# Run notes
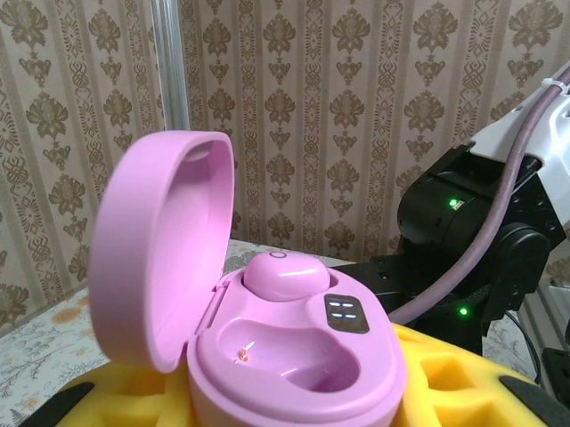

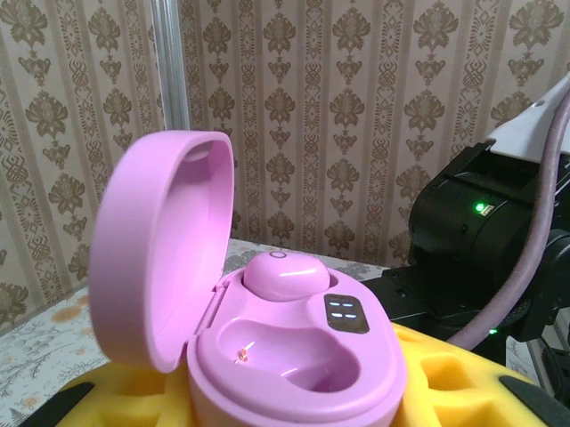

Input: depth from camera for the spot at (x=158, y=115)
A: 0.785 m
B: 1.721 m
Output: A
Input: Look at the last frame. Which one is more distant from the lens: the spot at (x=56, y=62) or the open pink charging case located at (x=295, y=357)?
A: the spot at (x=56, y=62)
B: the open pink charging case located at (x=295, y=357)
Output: A
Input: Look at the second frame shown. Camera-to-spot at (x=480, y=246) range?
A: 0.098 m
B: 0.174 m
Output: B
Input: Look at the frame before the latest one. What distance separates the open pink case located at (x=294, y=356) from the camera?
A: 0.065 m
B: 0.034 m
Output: A
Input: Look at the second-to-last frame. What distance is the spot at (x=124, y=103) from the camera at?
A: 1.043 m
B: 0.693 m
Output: B
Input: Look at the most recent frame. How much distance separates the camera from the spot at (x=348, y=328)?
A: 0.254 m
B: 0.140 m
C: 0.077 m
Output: C
